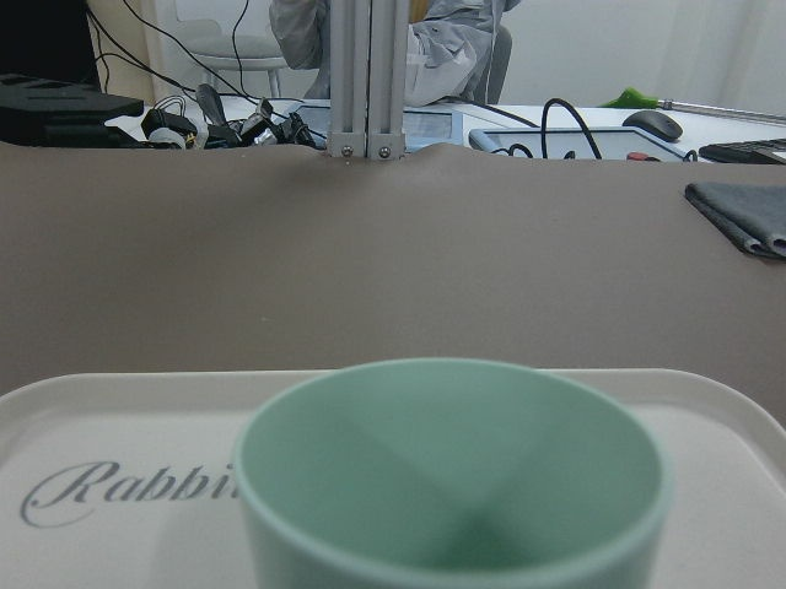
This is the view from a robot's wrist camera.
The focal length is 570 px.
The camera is seven inches above the table.
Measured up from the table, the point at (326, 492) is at one inch.
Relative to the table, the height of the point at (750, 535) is zero inches.
